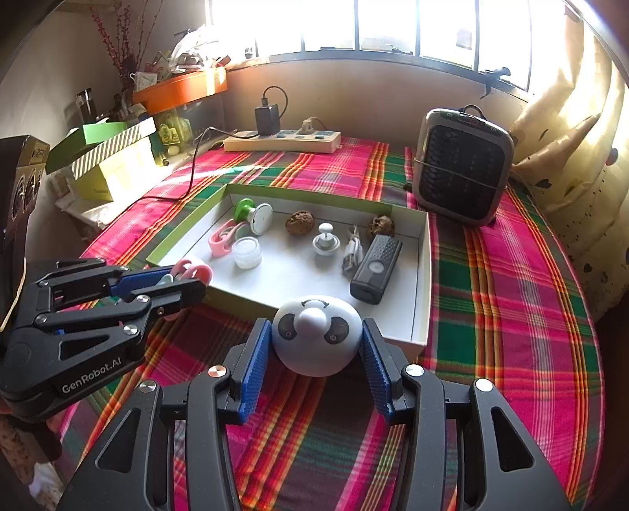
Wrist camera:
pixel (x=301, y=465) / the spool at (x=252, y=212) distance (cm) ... 23.1
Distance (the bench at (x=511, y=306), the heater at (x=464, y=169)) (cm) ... 15.8
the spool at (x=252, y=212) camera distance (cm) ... 24.6
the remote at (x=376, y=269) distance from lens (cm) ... 18.9
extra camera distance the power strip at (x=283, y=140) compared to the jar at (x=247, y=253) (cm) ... 21.9
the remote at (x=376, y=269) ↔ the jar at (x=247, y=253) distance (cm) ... 11.5
